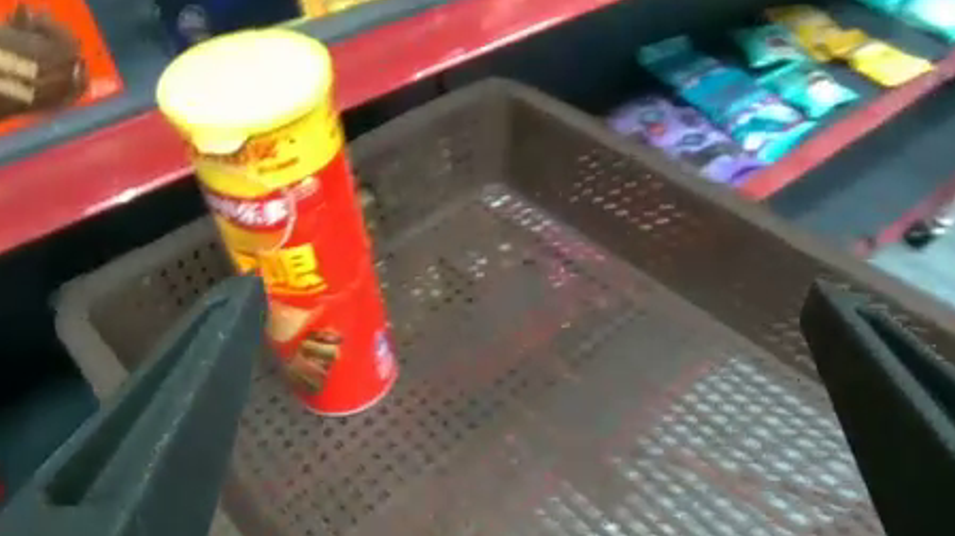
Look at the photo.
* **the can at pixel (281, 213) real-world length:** 22.3 cm
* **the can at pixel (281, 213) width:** 7.0 cm
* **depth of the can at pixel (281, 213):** 32.1 cm
